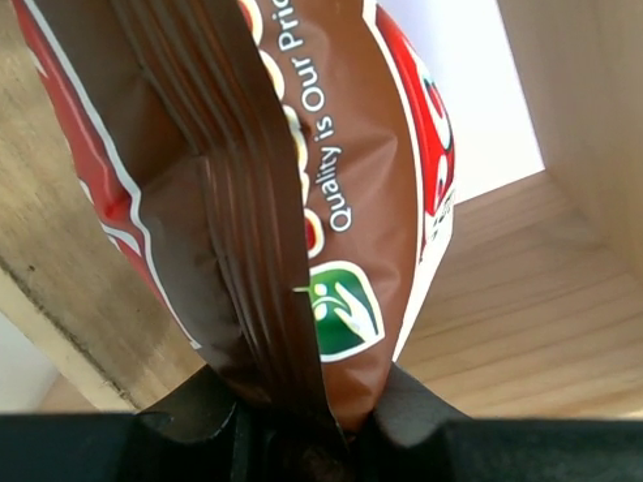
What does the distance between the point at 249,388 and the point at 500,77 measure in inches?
12.05

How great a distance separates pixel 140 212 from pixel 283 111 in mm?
27

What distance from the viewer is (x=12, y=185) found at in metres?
0.178

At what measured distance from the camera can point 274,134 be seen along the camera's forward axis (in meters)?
0.066

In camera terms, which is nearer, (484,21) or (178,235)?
(178,235)

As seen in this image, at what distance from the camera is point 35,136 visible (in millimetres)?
199

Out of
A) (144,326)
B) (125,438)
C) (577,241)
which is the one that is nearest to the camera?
(125,438)

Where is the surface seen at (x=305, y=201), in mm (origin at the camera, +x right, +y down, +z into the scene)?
(-2, -5, 71)

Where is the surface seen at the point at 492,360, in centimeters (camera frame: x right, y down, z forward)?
(7.8, 5.4, 22.8)

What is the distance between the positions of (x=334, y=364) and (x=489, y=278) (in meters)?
0.219

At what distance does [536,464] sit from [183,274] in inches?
2.25

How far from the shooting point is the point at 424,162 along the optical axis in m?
0.084

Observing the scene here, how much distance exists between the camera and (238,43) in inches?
2.46

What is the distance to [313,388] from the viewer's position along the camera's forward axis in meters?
0.077

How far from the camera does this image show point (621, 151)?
19.2 cm

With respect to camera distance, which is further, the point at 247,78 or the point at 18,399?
the point at 18,399

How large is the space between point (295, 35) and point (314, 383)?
0.050m

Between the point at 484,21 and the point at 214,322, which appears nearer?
the point at 214,322

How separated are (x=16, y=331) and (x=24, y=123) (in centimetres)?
27.8

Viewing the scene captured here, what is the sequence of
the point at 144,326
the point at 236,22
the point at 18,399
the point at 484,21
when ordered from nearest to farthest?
the point at 236,22 → the point at 144,326 → the point at 484,21 → the point at 18,399

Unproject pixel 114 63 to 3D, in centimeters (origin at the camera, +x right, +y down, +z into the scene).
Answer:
(-2.7, -2.3, 6.7)

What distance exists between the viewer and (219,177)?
69 millimetres

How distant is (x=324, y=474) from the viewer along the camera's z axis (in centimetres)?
8.4
